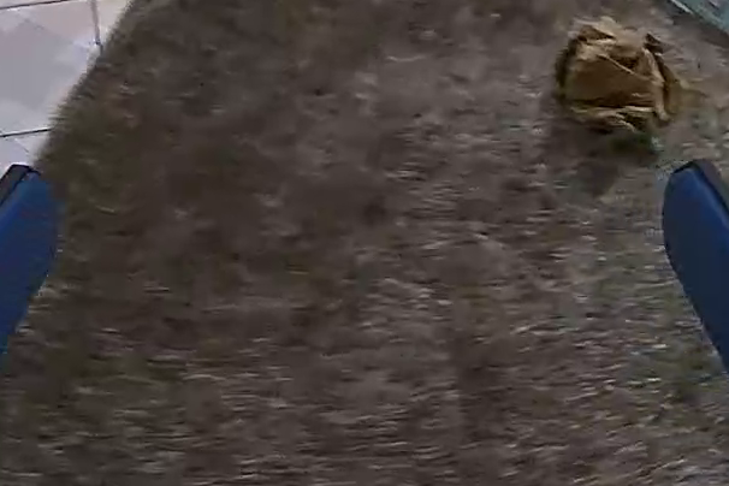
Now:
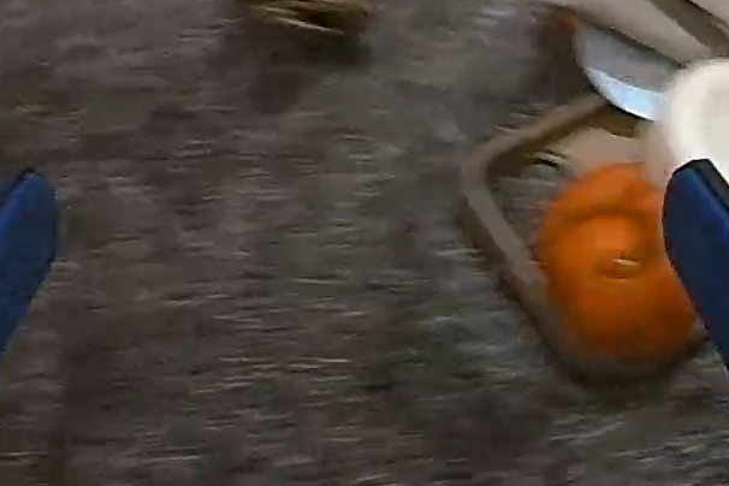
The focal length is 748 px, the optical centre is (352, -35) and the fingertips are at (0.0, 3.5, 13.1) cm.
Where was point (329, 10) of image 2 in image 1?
[643, 117]
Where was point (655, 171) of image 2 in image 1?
out of view
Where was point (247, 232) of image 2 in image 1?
[585, 283]
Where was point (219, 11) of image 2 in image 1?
[543, 107]
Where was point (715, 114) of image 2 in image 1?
out of view
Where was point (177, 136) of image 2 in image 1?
[525, 206]
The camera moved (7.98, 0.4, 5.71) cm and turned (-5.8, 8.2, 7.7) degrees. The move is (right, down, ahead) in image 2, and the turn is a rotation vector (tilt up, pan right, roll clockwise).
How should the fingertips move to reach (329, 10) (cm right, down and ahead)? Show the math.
Match in image 1: (643, 117)
Lens distortion: too large to triangulate
Estimated depth ≈ 21.6 cm
Right of the camera = (x − centre x) × depth ÷ focal length = (329 − 352) × 21.6 ÷ 748 = -0.7 cm
Down from the camera = (y − centre y) × depth ÷ focal length = (10 − (-35)) × 21.6 ÷ 748 = 1.3 cm
Offset = (right, down, depth) − fingertips = (-0.7, 1.3, 21.6) − (0.0, 3.5, 13.1) = (-0.7, -2.2, 8.5) cm
Is that point where the fingertips would close? no
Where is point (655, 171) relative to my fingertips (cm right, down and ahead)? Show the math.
Match in image 1: out of view, so can't triangulate
Estimated depth ≈ 18.1 cm
Right of the camera ≈ 8.0 cm
Down from the camera ≈ 5.5 cm
Offset = (right, down, depth) − fingertips = (8.0, 5.5, 18.1) − (0.0, 3.5, 13.1) = (8.0, 2.0, 5.0) cm
Is that point where the fingertips would close? no
